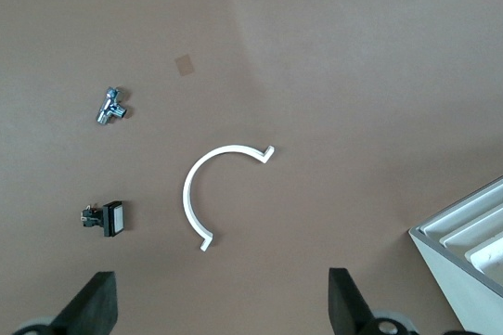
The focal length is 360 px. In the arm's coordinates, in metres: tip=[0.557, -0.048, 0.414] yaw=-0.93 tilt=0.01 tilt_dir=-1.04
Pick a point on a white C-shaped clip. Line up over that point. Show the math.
White C-shaped clip: at (230, 148)
Going straight down, the gripper lands at: (237, 156)
Error right in the picture: about -0.010 m
Error up in the picture: about 0.013 m
Picture right, in the arm's axes = (cos(yaw), sin(yaw)) = (cos(-0.93), sin(-0.93)) = (0.598, -0.802)
Picture up, in the arm's axes = (-sin(yaw), cos(yaw)) = (0.802, 0.598)
Move = error right * picture right + error up * picture up = -0.010 * (0.598, -0.802) + 0.013 * (0.802, 0.598) = (0.004, 0.016) m
New position = tip + move = (0.557, -0.048) + (0.004, 0.016) = (0.561, -0.032) m
Distance to move = sqrt(0.004^2 + 0.016^2) = 0.016 m
Lined up to begin with (within 0.02 m)? 0.016 < 0.02, so yes
